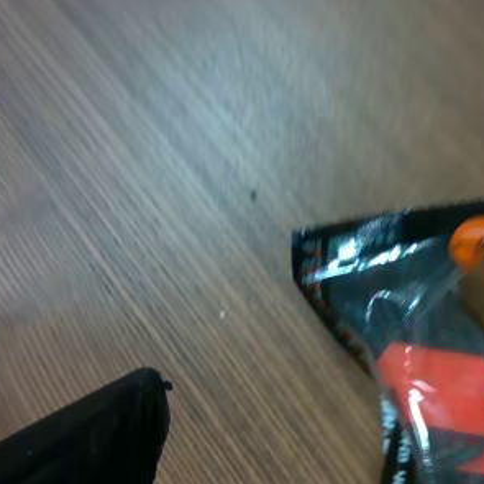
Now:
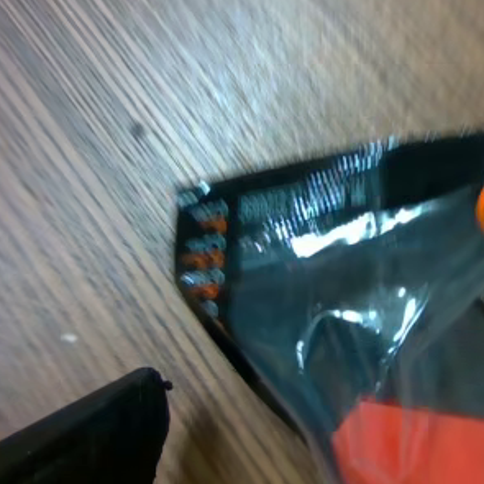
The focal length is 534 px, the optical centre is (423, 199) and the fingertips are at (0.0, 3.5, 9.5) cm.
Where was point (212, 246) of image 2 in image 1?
[314, 263]
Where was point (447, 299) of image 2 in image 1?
[434, 290]
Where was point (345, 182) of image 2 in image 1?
[383, 230]
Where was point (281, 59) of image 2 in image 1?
[337, 152]
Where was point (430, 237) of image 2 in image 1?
[426, 259]
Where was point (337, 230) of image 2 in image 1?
[380, 254]
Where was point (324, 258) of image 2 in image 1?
[374, 269]
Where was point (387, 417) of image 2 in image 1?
[406, 347]
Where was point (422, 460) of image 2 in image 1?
[424, 368]
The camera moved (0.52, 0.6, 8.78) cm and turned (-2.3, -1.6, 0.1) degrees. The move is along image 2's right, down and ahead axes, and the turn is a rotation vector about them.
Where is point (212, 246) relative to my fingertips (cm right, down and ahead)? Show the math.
Match in image 1: (314, 263)
Lens distortion: small
Corrected for the turn = (314, 263) rotated by (2.3, 1.6, -0.1) degrees = (330, 241)
Parallax in x = 330 − 212 = 118 px
Pixels from centre = 330 − 423 = -93 px
Depth = (focal length × move right − pixels from centre × move ahead) ÷ parallax = (534 × 0.52 − (-93) × 8.78) ÷ 118 = (277.68 − (-816.54)) ÷ 118 = 1094.22 ÷ 118 = 9.3 cm
Right of the camera = (x − centre x) × depth ÷ focal length = (212 − 423) × 9.3 ÷ 534 = -3.7 cm
Down from the camera = (y − centre y) × depth ÷ focal length = (246 − 199) × 9.3 ÷ 534 = 0.8 cm
Offset = (right, down, depth) − fingertips = (-3.7, 0.8, 9.3) − (0.0, 3.5, 9.5) = (-3.7, -2.7, -0.2) cm
Between the fingers? no
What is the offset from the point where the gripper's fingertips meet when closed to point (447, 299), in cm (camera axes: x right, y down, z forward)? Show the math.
Match in image 1: (434, 290)
Lens distortion: small
Corrected for the turn = (434, 290) rotated by (2.3, 1.6, -0.1) degrees = (449, 268)
Parallax in y = 268 − 299 = -31 px
Pixels from centre = 268 − 199 = 69 px
Depth = (focal length × move down − pixels from centre × move ahead) ÷ parallax = (534 × 0.6 − 69 × 8.78) ÷ (-31) = (320.4 − 605.82) ÷ (-31) = -285.42 ÷ (-31) = 9.2 cm
Right of the camera = (x − centre x) × depth ÷ focal length = (447 − 423) × 9.2 ÷ 534 = 0.4 cm
Down from the camera = (y − centre y) × depth ÷ focal length = (299 − 199) × 9.2 ÷ 534 = 1.7 cm
Offset = (right, down, depth) − fingertips = (0.4, 1.7, 9.2) − (0.0, 3.5, 9.5) = (0.4, -1.8, -0.3) cm
Between the fingers? maybe
